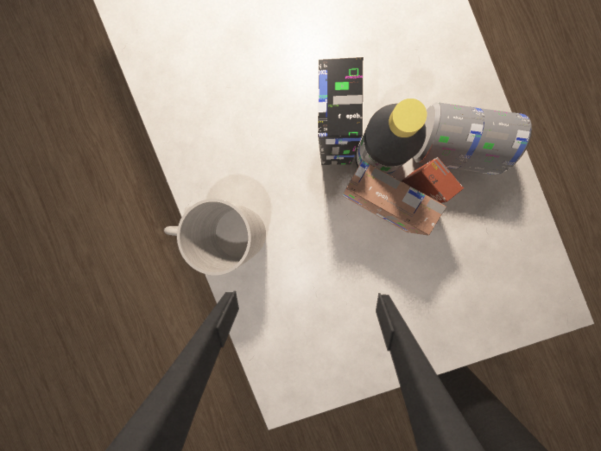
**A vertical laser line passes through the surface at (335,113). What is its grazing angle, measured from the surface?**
90 deg

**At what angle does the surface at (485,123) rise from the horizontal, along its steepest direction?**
11 deg

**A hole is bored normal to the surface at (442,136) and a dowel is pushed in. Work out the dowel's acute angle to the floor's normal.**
24 deg

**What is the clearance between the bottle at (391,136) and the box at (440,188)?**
1.8 centimetres

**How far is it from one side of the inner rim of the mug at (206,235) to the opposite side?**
8.7 centimetres

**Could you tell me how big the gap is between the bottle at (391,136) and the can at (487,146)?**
1.5 centimetres

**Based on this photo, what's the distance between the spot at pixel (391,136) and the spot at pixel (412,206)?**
8.7 centimetres

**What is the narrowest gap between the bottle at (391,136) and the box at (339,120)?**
0.6 centimetres

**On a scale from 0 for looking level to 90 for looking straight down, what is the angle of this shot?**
83 deg

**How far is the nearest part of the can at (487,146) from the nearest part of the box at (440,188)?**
0.6 centimetres

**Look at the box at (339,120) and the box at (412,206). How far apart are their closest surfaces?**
1.5 centimetres

